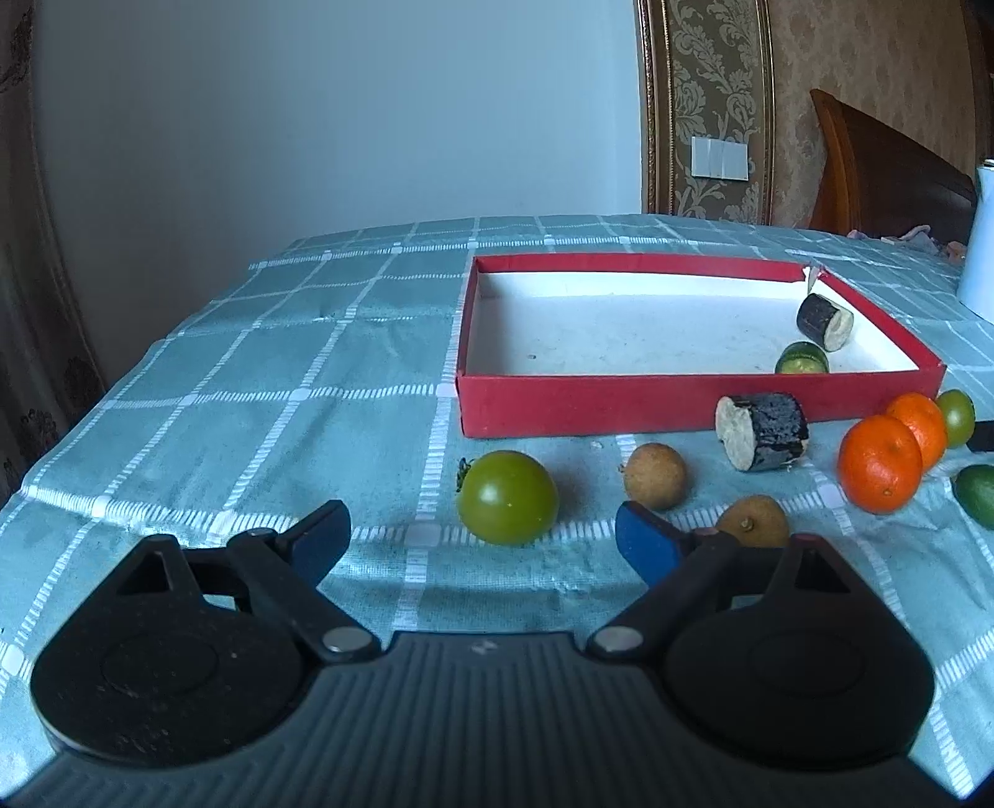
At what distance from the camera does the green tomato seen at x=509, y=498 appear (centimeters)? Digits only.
14.8
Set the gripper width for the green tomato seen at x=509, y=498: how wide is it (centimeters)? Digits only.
3.5
